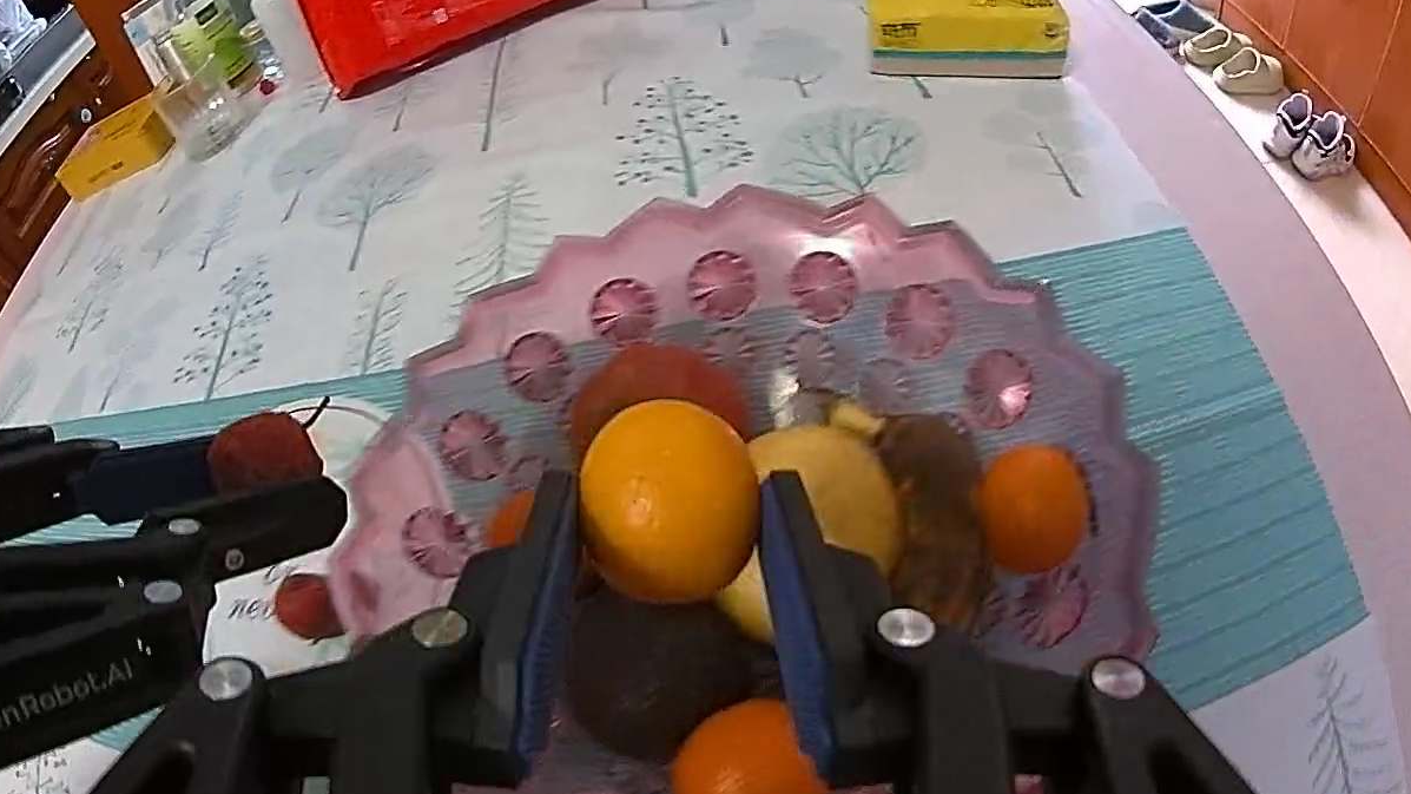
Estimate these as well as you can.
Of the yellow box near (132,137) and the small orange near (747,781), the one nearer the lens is the small orange.
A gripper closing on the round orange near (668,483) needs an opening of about 2.8 centimetres.
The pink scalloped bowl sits 28.7 centimetres from the camera.
